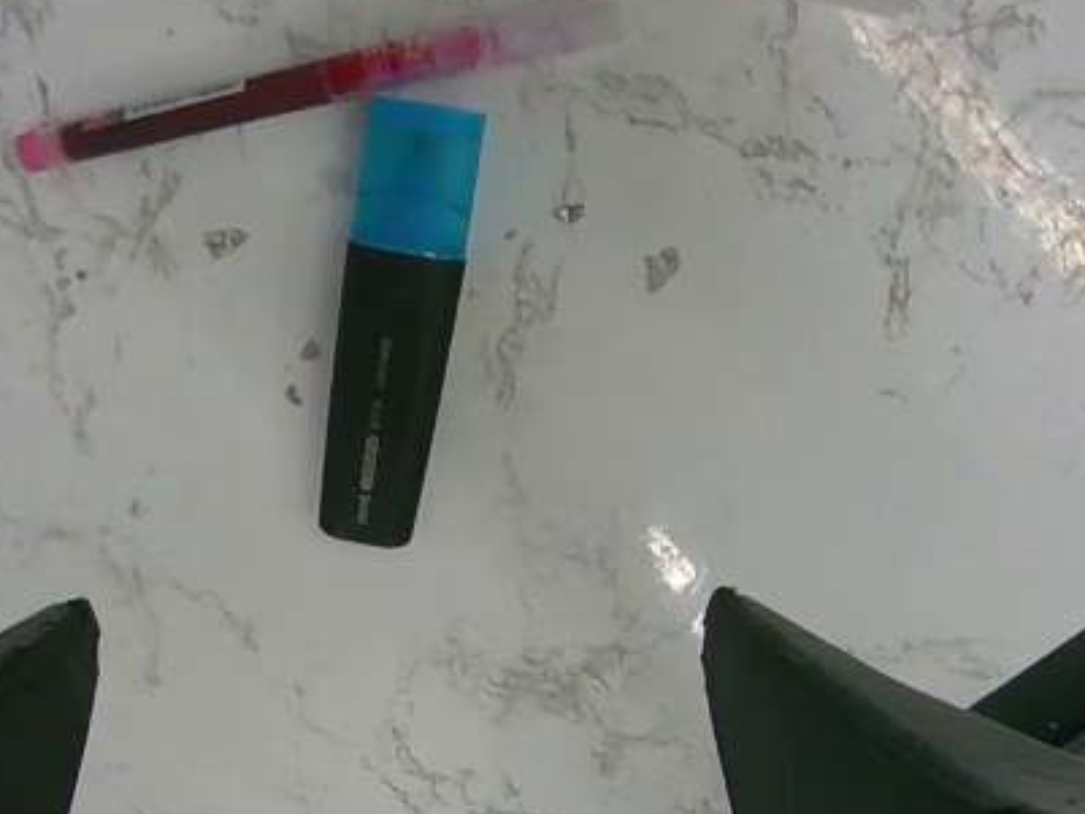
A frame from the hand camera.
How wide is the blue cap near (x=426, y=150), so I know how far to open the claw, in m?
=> Around 0.026 metres.
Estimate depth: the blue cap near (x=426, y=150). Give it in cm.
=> Around 23.2 centimetres.
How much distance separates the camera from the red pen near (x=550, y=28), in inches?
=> Around 8.8 inches.
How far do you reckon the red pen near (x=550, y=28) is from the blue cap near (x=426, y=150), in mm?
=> Around 36 millimetres.
